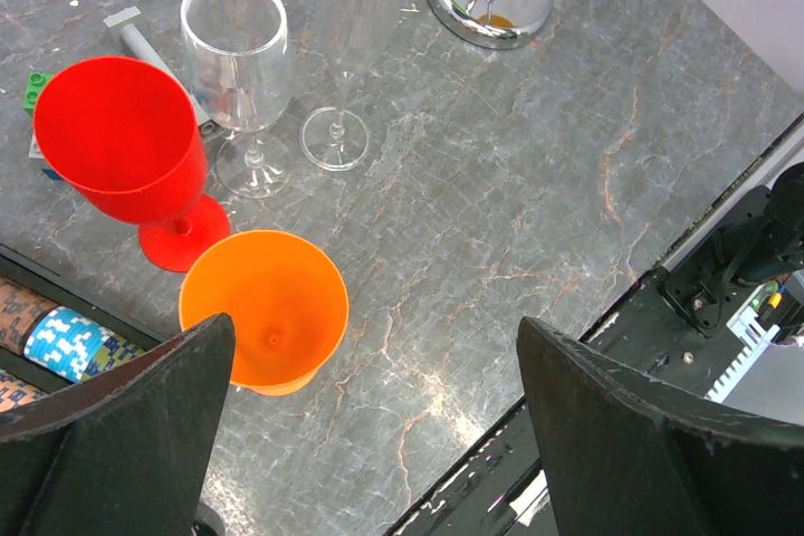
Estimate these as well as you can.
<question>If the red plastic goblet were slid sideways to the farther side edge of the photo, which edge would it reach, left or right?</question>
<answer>Right</answer>
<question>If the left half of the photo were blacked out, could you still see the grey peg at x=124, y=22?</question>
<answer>No</answer>
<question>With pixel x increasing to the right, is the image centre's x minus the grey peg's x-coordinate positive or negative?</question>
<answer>Positive</answer>
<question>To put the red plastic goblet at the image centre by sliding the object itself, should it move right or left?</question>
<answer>Right</answer>
